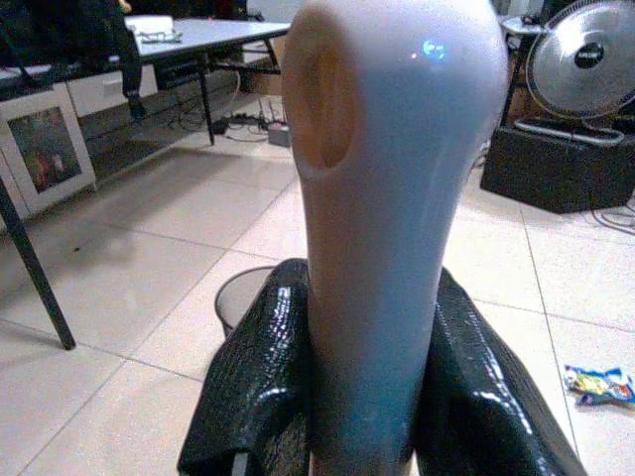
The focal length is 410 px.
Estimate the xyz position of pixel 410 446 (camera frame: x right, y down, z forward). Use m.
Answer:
(0.016, 0.037, 0.071)

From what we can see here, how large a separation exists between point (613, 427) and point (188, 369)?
0.987m

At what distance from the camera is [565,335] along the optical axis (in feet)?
3.670

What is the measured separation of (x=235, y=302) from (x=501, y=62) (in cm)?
89.7

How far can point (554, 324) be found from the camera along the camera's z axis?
115.6 cm

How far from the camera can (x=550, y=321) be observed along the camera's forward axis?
116.7 cm

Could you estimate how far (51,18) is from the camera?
2.713ft

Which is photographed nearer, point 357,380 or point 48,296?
point 357,380

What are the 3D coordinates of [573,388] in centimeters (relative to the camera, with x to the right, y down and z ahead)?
(61.0, 36.4, 97.1)

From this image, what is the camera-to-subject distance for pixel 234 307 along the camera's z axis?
3.011 ft

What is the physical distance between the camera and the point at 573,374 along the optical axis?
100.2cm

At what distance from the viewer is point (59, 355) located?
1.036 metres

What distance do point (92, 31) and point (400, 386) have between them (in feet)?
3.340

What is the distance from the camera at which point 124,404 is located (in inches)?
36.36

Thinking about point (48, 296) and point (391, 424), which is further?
point (48, 296)

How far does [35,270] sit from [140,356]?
320 mm

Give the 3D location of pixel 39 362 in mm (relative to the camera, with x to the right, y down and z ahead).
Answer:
(-707, 316, 1017)

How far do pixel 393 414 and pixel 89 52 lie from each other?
103.5 cm

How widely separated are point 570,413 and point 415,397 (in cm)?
108.6

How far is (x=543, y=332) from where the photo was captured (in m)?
1.128

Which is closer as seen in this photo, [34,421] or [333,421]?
[333,421]
